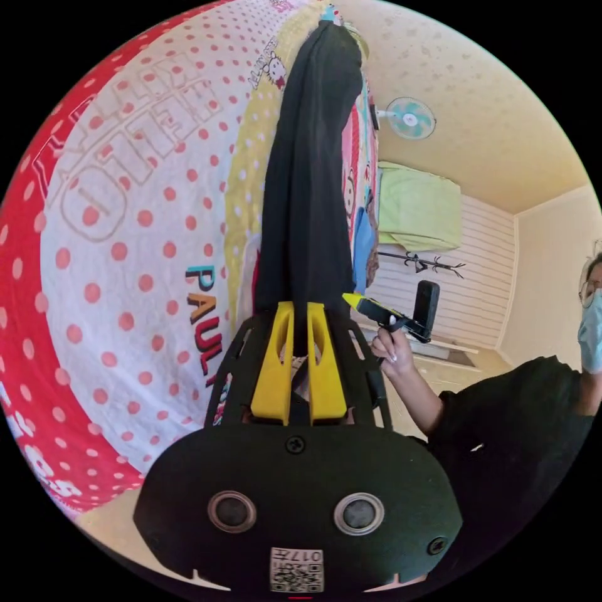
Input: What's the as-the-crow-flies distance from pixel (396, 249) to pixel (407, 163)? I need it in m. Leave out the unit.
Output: 1.27
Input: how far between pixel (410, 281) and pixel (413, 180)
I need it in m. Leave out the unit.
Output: 1.49
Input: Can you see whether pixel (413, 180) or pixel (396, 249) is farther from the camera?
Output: pixel (396, 249)
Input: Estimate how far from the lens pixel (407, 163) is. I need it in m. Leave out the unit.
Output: 1.60
